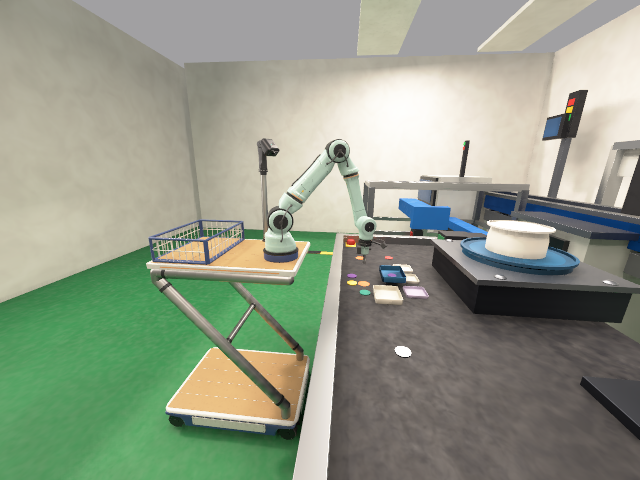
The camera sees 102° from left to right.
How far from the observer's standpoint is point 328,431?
20.76 inches

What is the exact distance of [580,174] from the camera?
3912mm

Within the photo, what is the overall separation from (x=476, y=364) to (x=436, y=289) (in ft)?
1.71

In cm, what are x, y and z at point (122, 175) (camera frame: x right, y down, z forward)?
(-313.4, -102.4, 407.4)

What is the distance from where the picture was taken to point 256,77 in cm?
510.5

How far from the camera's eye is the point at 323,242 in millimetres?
5000

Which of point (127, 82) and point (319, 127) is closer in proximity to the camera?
point (127, 82)

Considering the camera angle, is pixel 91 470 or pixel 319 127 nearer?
pixel 91 470

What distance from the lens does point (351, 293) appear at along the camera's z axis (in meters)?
1.24

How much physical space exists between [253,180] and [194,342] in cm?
417.3

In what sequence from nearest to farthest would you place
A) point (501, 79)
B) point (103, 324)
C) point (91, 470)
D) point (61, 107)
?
point (91, 470) → point (103, 324) → point (61, 107) → point (501, 79)

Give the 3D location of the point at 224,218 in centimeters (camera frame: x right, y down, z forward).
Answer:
(-222.2, -50.0, 597.5)

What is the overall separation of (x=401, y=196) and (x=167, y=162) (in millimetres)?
4790

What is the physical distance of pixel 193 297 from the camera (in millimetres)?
2844

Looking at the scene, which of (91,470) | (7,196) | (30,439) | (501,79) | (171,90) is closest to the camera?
(91,470)

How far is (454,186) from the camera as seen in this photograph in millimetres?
2774

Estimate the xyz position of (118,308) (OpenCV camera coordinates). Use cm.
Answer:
(-204.6, 69.5, 260.7)

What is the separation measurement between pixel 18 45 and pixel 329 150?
400.4cm

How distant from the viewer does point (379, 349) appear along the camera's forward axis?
85.6cm

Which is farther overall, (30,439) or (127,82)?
(127,82)

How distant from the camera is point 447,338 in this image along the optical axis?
0.92 meters

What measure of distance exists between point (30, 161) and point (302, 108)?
4.09 m

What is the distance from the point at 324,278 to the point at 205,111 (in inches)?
177.34
